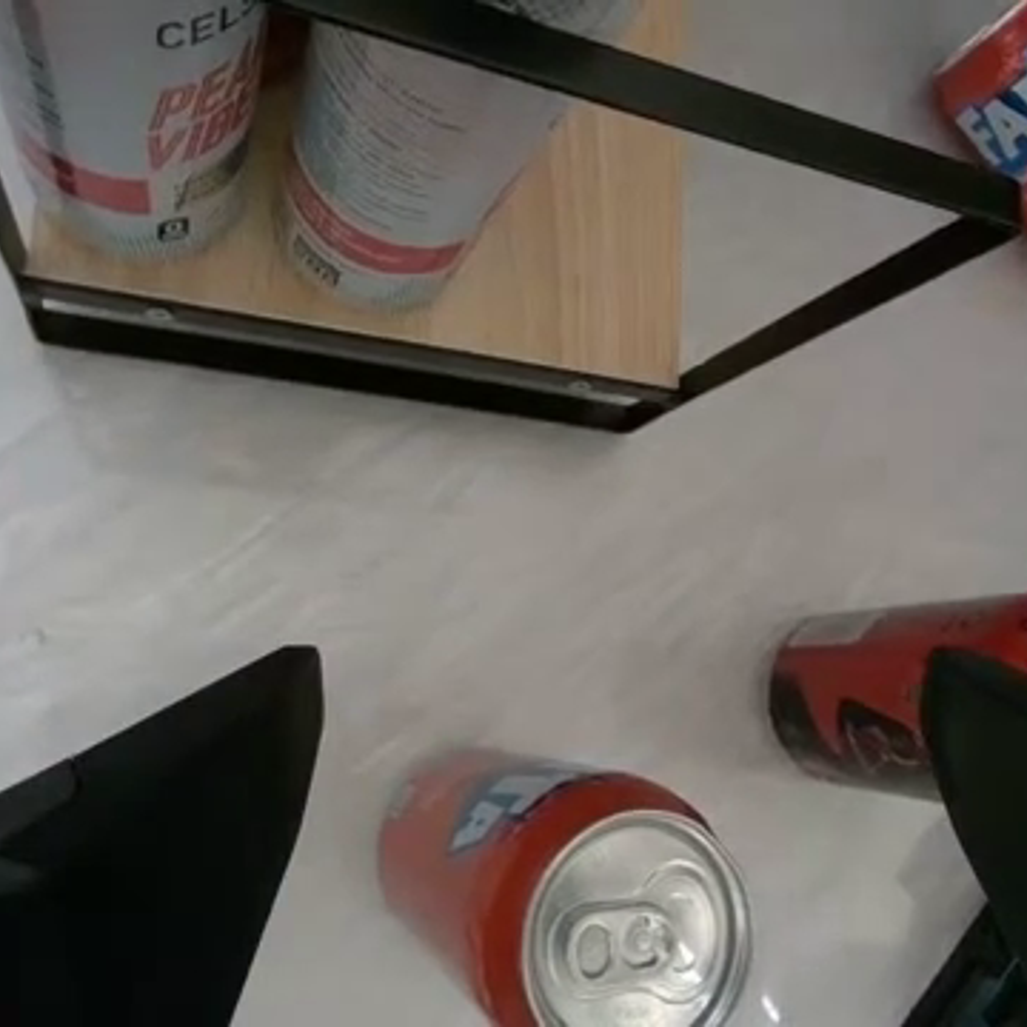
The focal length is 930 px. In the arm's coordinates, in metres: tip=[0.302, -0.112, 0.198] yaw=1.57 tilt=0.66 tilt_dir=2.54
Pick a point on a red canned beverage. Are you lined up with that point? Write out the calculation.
Red canned beverage: at (563, 882)
Spot straight below the gripper: (308, 687)
Offset right in the image ≈ 0.030 m
Offset up in the image ≈ -0.039 m
Image right, in the arm's axes = (cos(yaw), sin(yaw)) = (cos(1.57), sin(1.57)) = (0.001, 1.000)
Image up, in the arm's axes = (-sin(yaw), cos(yaw)) = (-1.000, 0.001)
Move = offset right × image right + offset up × image up = 0.030 × (0.001, 1.000) + (-0.039) × (-1.000, 0.001) = (0.039, 0.030) m
New position = tip + move = (0.302, -0.112) + (0.039, 0.030) = (0.341, -0.082) m
Distance to move = √(0.039² + 0.030²) = 0.049 m
Lined up (within 0.02 m)? 0.049 ≥ 0.02, so no
